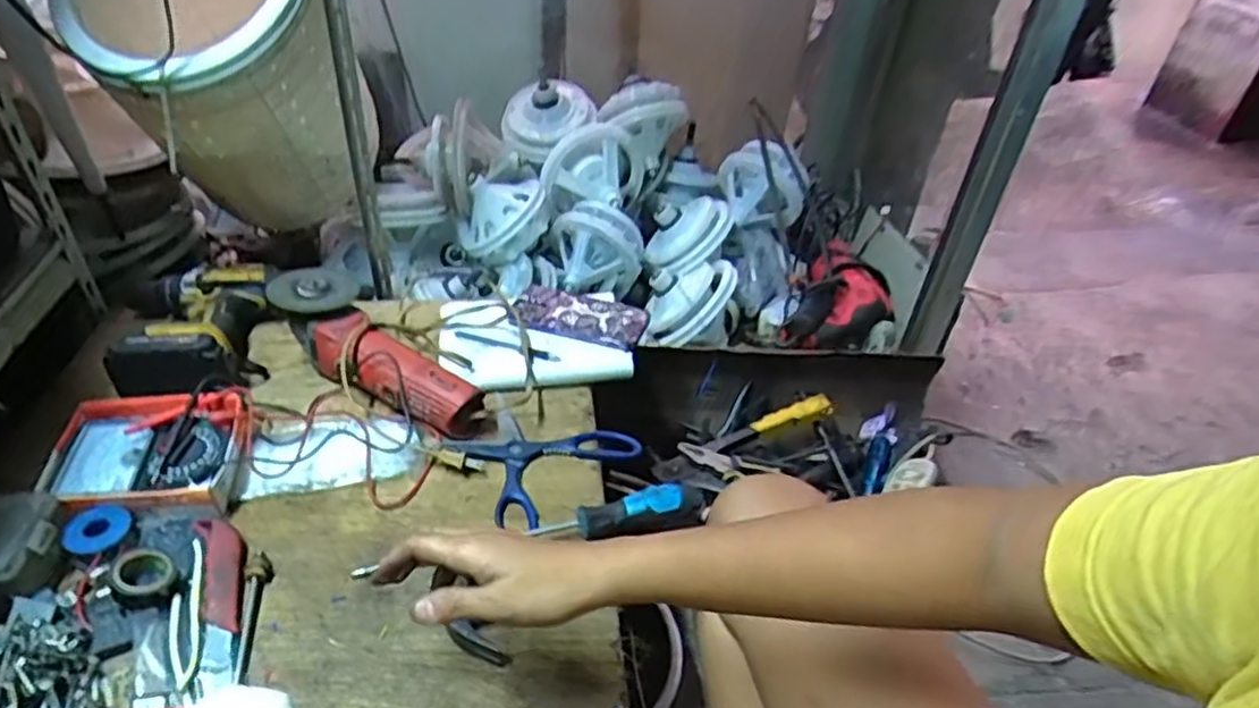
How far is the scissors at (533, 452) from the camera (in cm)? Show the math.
Edges: (467, 459), (638, 440)
True size parallel to the image plane: about 16.9 cm
Size in the image = sqrt((638 - 467)^2 + (459 - 440)^2) = 172 px
Focal length: about 750 px
Depth = focal length * true size / size in the image = 750 * 16.9 / 172 = 73.7 cm
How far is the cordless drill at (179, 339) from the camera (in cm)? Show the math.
Edges: (105, 368), (265, 368)
True size parallel to the image plane: about 18.5 cm
Size in the image = 265 - 105 = 160 px
Depth = focal length * true size / size in the image = 750 * 18.5 / 160 = 86.7 cm
